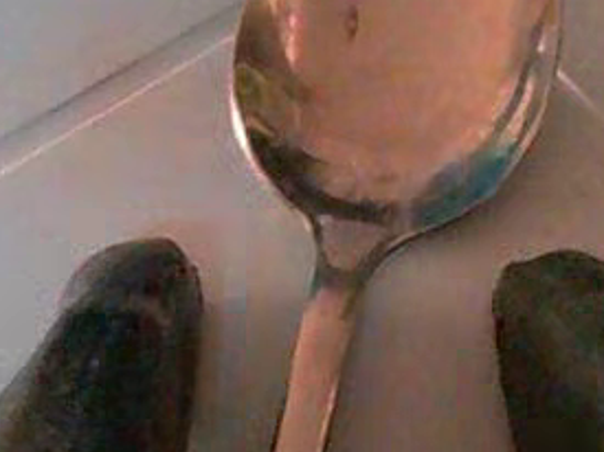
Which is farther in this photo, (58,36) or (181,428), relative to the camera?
(58,36)

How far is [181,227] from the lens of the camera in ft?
0.358

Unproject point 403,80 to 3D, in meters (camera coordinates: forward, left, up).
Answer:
(0.113, -0.013, 0.019)

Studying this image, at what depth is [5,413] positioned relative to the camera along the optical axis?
0.224 ft

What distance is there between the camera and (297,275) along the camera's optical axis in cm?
10.7

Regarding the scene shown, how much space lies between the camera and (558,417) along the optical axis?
81 mm

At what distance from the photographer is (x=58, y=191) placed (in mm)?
113

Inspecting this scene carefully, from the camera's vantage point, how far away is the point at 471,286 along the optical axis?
10.8 centimetres

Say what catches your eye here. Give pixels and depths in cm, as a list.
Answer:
- metal spoon (389, 91): 11.3 cm

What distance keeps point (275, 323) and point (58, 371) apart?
36 millimetres

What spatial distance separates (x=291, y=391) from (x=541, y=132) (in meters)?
0.050

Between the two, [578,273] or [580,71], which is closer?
[578,273]

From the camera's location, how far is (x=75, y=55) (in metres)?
0.124

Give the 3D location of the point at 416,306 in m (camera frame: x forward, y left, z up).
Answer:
(0.106, -0.013, -0.010)

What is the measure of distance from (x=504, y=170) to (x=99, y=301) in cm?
5.4

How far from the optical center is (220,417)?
94mm

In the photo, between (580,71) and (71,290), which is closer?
(71,290)
